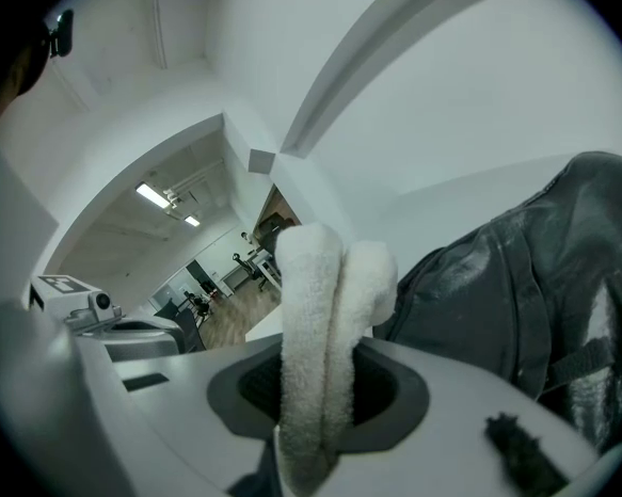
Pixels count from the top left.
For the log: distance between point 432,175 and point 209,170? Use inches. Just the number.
147.6

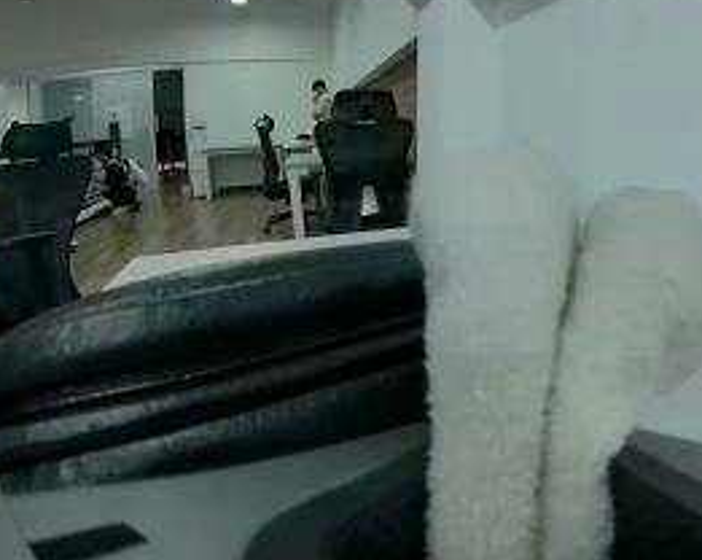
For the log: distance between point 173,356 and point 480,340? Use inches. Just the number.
3.5

